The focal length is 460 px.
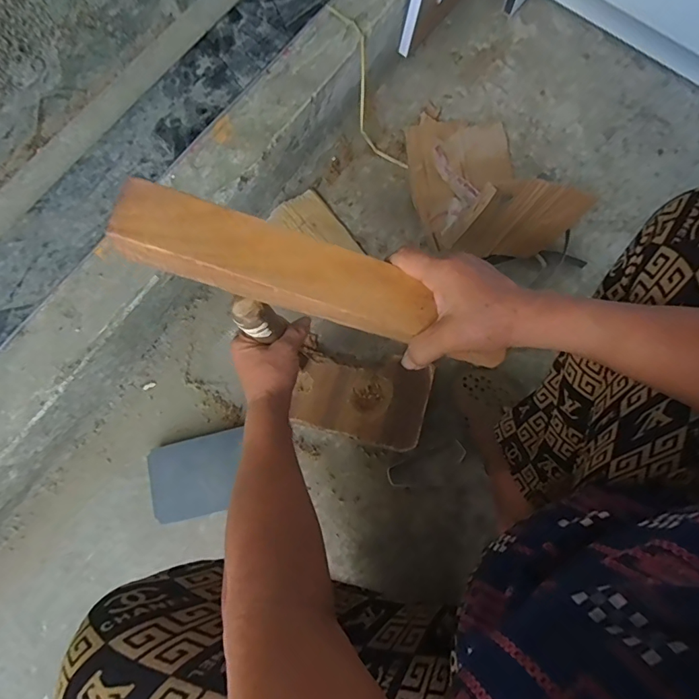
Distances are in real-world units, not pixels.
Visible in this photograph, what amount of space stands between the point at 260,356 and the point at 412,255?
0.607 feet

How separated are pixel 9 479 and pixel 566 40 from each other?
1049mm

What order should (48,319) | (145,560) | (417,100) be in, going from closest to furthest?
(48,319)
(145,560)
(417,100)

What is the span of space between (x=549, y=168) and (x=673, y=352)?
53.0 centimetres

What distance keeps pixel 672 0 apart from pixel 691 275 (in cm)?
55.6

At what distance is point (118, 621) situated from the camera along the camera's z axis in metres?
0.290

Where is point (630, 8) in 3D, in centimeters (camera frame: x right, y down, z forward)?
(41.6, -50.5, 68.3)

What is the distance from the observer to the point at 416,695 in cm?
31.4

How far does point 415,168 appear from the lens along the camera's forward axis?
0.720m

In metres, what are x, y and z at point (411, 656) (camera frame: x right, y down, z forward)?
(0.045, 0.221, 0.332)

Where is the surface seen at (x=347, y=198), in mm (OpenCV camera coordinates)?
(-4, -235, 717)

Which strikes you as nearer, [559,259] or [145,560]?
[145,560]

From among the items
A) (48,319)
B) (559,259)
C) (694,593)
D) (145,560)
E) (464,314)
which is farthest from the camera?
(559,259)

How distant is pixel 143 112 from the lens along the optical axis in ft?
1.962

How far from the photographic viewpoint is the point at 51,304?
546 millimetres

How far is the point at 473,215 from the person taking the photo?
553 millimetres

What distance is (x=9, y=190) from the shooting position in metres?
0.582

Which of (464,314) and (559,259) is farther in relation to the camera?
(559,259)

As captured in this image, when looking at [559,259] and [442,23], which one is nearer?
[559,259]

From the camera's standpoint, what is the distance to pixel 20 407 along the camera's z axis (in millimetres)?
527

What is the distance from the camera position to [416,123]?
73.1 cm

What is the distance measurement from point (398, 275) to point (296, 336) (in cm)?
14.9

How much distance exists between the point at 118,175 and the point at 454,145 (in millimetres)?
486
